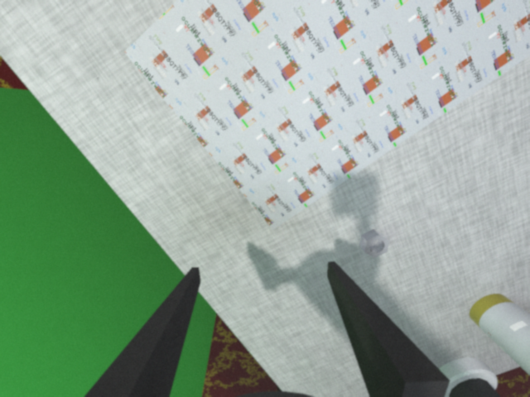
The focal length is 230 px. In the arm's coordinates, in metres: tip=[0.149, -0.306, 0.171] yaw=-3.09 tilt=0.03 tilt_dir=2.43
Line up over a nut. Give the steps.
Nut: pixel (378, 246)
Spot straight below the gripper: (259, 213)
Offset right in the image ≈ 0.135 m
Offset up in the image ≈ -0.047 m
Image right, in the arm's axes = (cos(yaw), sin(yaw)) = (cos(-3.09), sin(-3.09)) = (-0.999, -0.052)
Image up, in the arm's axes = (-sin(yaw), cos(yaw)) = (0.052, -0.999)
Move = offset right · image right + offset up · image up = 0.135 · (-0.999, -0.052) + (-0.047) · (0.052, -0.999) = (-0.137, 0.040) m
Goal = tip + move = (0.149, -0.306) + (-0.137, 0.040) = (0.012, -0.266) m
Distance to move = √((-0.137)² + 0.040²) = 0.143 m
Lined up to begin with (within 0.02 m)? 0.143 ≥ 0.02, so no
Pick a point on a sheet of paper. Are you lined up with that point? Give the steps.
Sheet of paper: pixel (320, 81)
Spot straight below the gripper: (259, 213)
Offset right in the image ≈ 0.060 m
Offset up in the image ≈ 0.126 m
Image right, in the arm's axes = (cos(yaw), sin(yaw)) = (cos(-3.09), sin(-3.09)) = (-0.999, -0.052)
Image up, in the arm's axes = (-sin(yaw), cos(yaw)) = (0.052, -0.999)
Move = offset right · image right + offset up · image up = 0.060 · (-0.999, -0.052) + 0.126 · (0.052, -0.999) = (-0.053, -0.129) m
Goal = tip + move = (0.149, -0.306) + (-0.053, -0.129) = (0.096, -0.435) m
Distance to move = √((-0.053)² + (-0.129)²) = 0.139 m
Lined up (within 0.02 m)? 0.139 ≥ 0.02, so no
